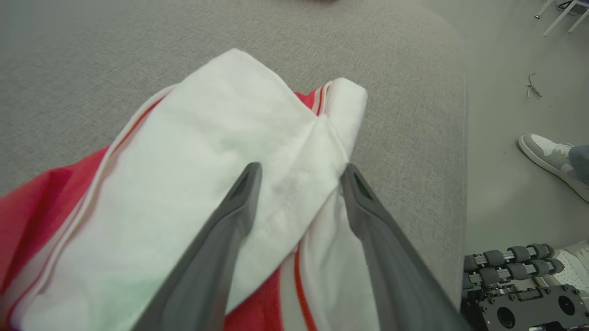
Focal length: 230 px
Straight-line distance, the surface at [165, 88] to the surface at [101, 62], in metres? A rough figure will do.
Roughly 0.07 m.
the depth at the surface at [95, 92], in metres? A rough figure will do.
I'd say 0.16 m.
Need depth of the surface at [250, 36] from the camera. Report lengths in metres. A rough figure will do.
It's about 0.22 m away.
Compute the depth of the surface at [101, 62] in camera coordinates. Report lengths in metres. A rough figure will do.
It's about 0.18 m away.
